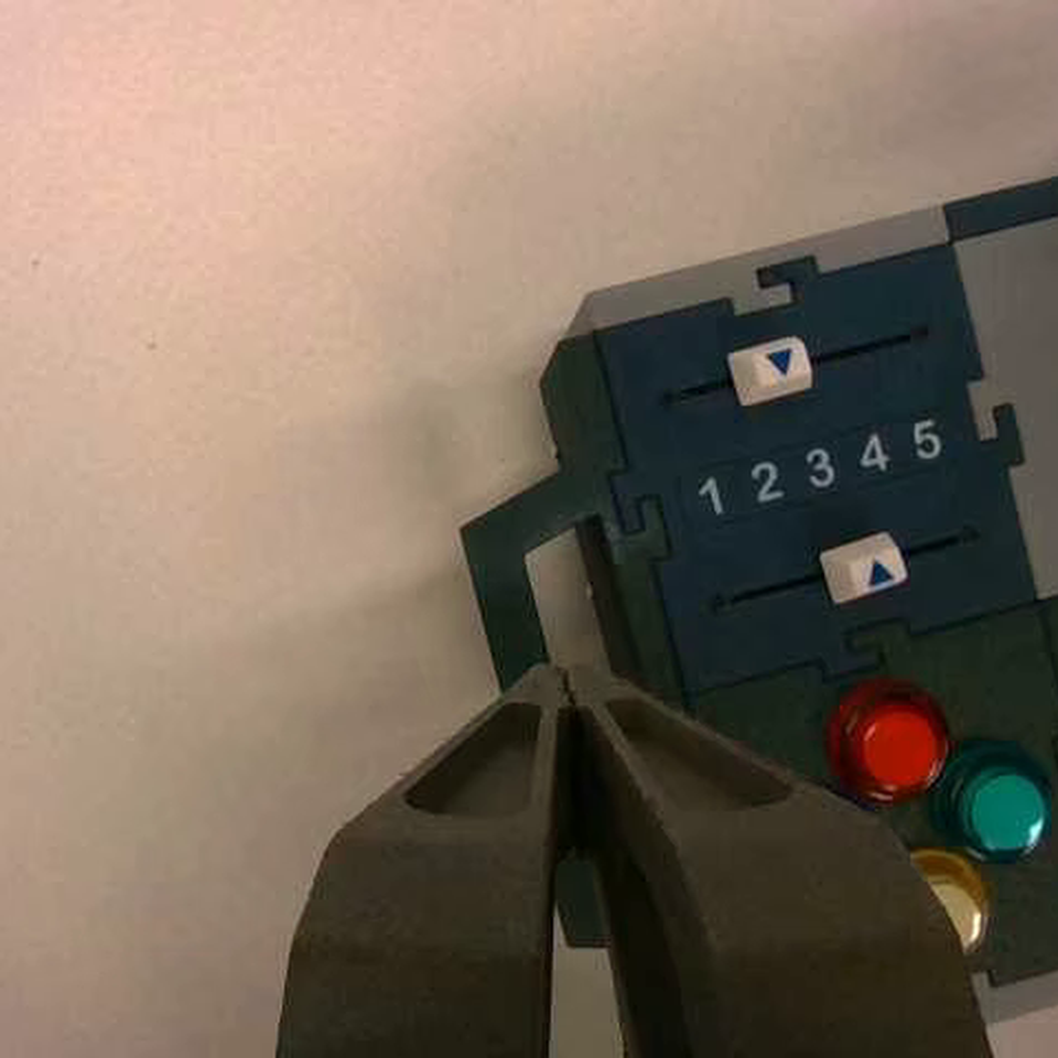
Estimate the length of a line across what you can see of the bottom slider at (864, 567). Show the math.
Real size ≈ 2.0 cm
Edge pixels: (826, 580), (903, 554)
Size in pixels = √((903 − 826)² + (580 − 554)²) = 81 px
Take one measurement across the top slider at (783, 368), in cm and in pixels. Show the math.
Real size ≈ 2.0 cm
Edge pixels: (733, 379), (811, 362)
Size in pixels = √((811 − 733)² + (379 − 362)²) = 80 px
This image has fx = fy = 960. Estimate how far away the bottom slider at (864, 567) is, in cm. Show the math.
Distance = focal length × real size ÷ size in pixels = 960 × 2.0 ÷ 81 = 23.7 cm
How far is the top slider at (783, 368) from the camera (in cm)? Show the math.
Distance = focal length × real size ÷ size in pixels = 960 × 2.0 ÷ 80 = 24.0 cm
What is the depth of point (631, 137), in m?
0.336
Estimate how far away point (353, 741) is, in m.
0.337
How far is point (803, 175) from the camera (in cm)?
33.7
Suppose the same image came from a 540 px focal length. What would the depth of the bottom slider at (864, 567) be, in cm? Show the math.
Distance = focal length × real size ÷ size in pixels = 540 × 2.0 ÷ 81 = 13.3 cm
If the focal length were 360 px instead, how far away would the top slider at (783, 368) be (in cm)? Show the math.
Distance = focal length × real size ÷ size in pixels = 360 × 2.0 ÷ 80 = 9.0 cm
